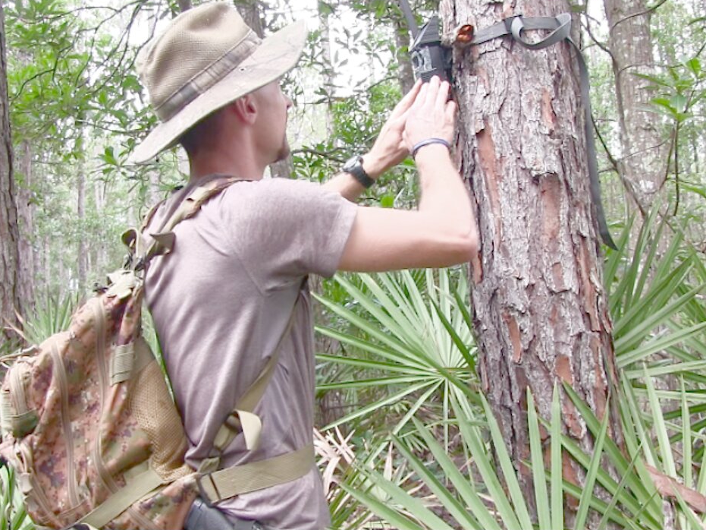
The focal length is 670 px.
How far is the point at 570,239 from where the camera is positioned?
5.89 ft

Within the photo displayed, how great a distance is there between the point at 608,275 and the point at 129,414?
1.54 m

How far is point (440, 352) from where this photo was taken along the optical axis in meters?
2.42

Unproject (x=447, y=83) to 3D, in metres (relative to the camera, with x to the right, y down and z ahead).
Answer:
(0.25, -0.47, 1.75)

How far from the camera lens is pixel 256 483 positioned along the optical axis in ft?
4.50

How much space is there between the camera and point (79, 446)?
137cm

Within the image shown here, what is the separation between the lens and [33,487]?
136 centimetres

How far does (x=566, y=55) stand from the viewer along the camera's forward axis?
6.11ft

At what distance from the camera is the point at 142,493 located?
136cm

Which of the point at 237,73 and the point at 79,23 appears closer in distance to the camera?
the point at 237,73

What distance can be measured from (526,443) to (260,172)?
40.0 inches

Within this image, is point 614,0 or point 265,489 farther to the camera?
point 614,0

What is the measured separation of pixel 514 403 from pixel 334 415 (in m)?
2.75

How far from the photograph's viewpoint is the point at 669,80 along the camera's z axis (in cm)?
682

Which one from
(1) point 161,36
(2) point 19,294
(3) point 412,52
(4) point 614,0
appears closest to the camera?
(1) point 161,36

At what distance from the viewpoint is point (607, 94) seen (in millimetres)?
19456

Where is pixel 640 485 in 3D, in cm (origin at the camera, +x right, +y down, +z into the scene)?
(65, 50, 149)

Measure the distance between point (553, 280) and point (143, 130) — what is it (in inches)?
145

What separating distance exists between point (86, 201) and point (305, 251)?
1458 inches

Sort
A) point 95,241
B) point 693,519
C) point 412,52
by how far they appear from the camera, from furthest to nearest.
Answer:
point 95,241 > point 412,52 > point 693,519

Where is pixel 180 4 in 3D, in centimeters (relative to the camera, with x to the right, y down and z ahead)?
(-104, -157, 408)

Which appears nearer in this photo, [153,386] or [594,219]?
[153,386]

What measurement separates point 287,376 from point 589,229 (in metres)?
0.94
